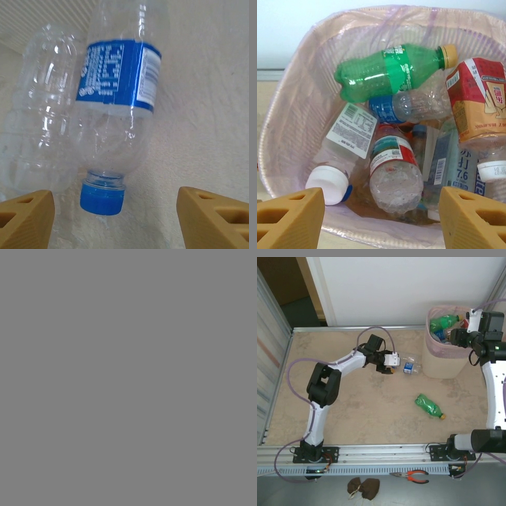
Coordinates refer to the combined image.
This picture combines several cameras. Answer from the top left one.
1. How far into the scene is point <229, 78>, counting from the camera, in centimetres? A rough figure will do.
16 centimetres
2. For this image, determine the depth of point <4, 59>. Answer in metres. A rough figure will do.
0.25 metres
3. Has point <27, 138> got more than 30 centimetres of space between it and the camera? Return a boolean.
false
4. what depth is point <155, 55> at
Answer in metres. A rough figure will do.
0.13 metres
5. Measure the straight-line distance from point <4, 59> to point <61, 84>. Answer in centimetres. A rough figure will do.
17 centimetres
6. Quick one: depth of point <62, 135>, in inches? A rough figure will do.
6 inches
